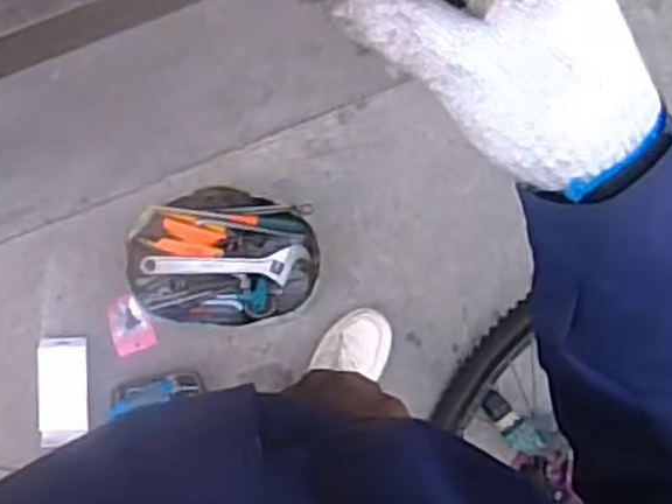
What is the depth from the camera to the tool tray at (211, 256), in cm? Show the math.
Edges: (127, 256), (319, 256)
Real size across the view ≈ 31.3 cm
Size in pixels = 319 - 127 = 192 px
Focal length ≈ 890 px
Distance = focal length × real size / size in pixels = 890 × 31.3 / 192 = 145.1 cm
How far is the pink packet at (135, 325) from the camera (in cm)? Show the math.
Edges: (117, 297), (139, 351)
Real size across the view ≈ 9.5 cm
Size in pixels = √((139 - 117)² + (351 - 297)²) = 58 px
Distance = focal length × real size / size in pixels = 890 × 9.5 / 58 = 145.8 cm
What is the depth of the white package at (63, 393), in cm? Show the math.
Edges: (63, 337), (62, 445)
Real size across the view ≈ 17.5 cm
Size in pixels = √((63 - 62)² + (445 - 337)²) = 108 px
Distance = focal length × real size / size in pixels = 890 × 17.5 / 108 = 144.2 cm
